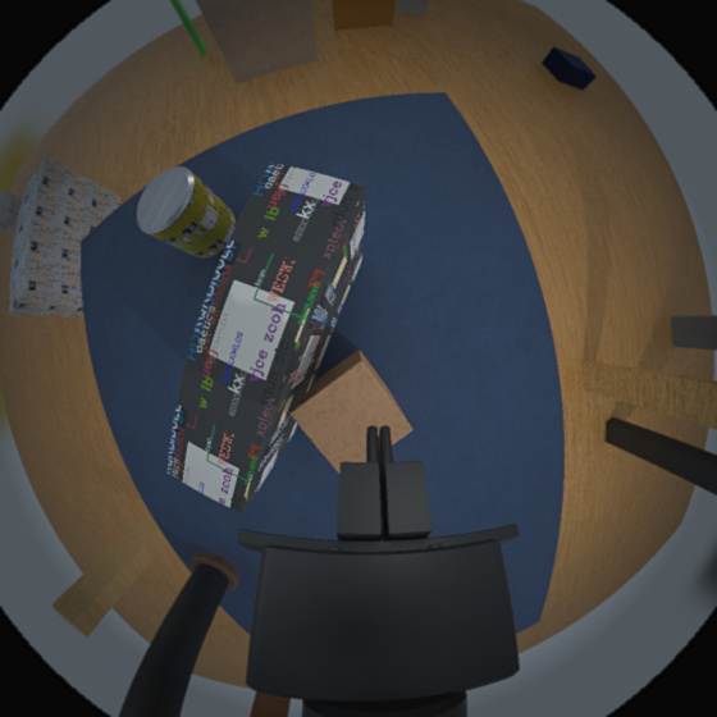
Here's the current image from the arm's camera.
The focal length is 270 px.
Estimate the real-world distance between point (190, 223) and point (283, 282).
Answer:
about 0.166 m
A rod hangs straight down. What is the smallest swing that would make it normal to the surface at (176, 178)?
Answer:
about 0 degrees
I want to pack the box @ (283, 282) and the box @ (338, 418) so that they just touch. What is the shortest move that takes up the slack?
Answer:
about 0.005 m
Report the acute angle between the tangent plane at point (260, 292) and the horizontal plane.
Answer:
about 0 degrees
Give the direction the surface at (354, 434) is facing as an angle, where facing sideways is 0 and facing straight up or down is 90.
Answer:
about 90 degrees
